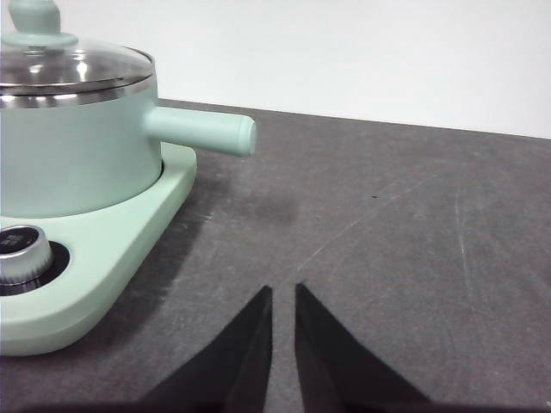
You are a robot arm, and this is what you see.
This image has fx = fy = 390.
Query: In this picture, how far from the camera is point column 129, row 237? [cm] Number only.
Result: 26.8
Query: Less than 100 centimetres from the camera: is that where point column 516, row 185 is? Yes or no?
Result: yes
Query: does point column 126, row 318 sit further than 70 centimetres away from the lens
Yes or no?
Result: no
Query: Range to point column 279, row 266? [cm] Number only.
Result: 33.9
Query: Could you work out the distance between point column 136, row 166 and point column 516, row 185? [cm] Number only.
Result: 47.4
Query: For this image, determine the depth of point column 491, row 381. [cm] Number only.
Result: 25.4
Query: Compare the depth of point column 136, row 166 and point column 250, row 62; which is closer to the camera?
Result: point column 136, row 166
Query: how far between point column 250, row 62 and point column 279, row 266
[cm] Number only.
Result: 47.1
